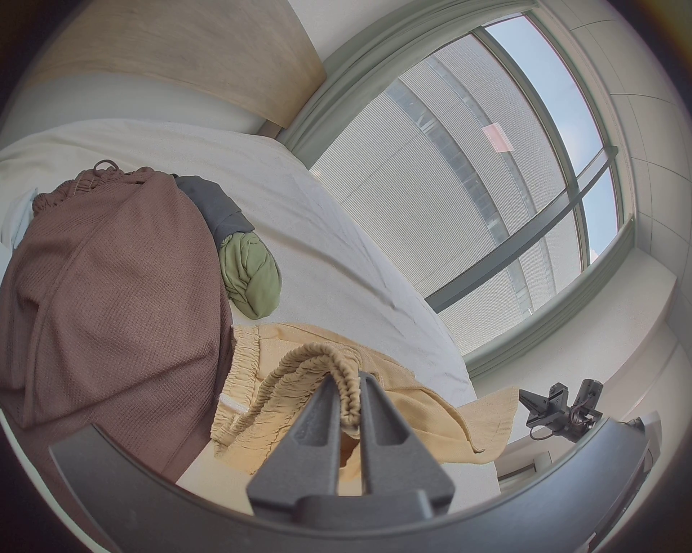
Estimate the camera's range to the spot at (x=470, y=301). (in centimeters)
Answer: Maybe 132cm.
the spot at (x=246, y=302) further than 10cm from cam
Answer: yes
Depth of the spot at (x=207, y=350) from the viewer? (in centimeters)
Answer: The spot at (x=207, y=350) sits about 14cm away.
